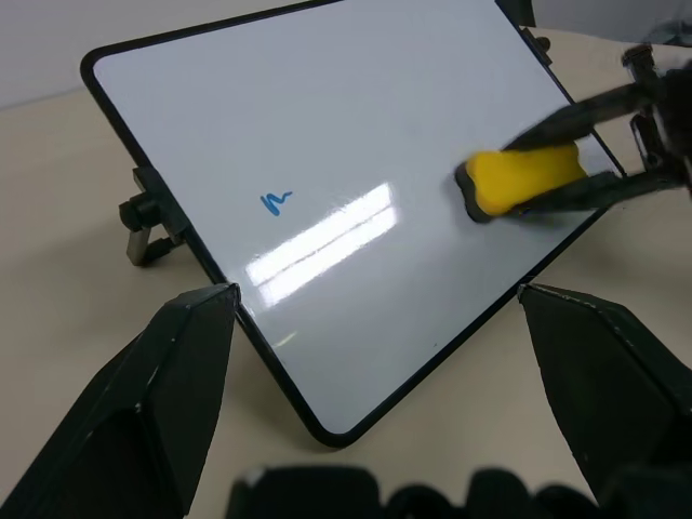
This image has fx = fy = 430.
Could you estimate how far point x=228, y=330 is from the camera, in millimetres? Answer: 98 mm
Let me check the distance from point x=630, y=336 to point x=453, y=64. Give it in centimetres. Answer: 24.0 cm
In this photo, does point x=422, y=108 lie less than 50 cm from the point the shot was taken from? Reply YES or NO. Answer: YES
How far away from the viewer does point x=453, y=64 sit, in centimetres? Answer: 26.6 cm
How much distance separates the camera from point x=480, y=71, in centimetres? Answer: 27.5 cm
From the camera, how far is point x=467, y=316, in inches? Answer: 8.2 in
